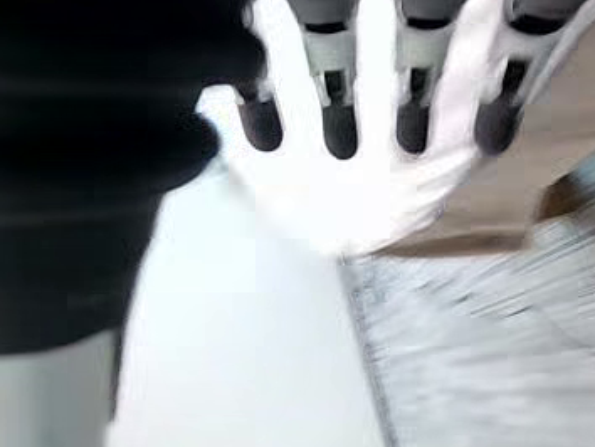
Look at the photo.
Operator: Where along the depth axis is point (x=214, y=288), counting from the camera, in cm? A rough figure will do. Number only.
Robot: 240
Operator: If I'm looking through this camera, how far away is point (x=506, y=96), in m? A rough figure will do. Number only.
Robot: 0.13
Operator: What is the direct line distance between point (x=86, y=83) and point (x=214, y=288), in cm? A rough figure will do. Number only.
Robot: 239
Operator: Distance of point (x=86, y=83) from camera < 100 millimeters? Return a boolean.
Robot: true
